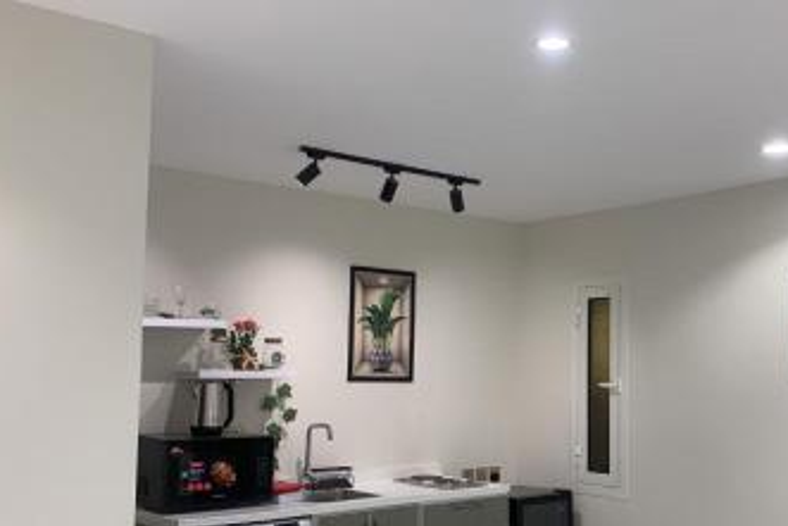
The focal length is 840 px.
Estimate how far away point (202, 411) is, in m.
4.129
